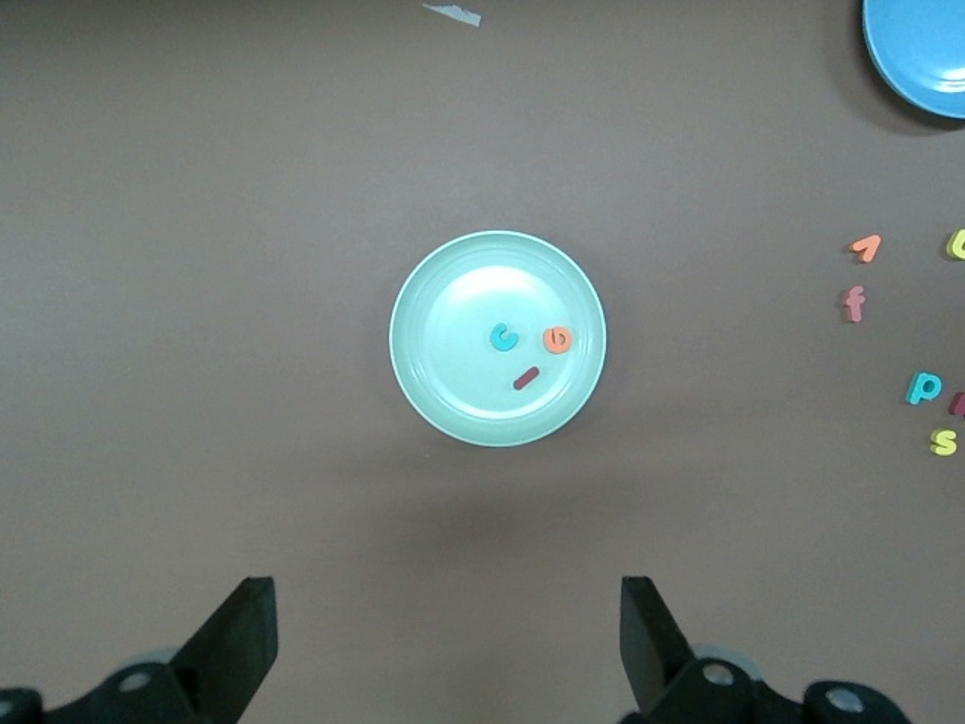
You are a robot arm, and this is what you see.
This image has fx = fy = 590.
For my lab report, what is the width of the plate near column 498, row 331? Use millimetres. No need to be exact. Just the number. Answer: 196
distance camera the plate near column 498, row 331
Use millimetres. No need to be exact. Just the number. Answer: 548
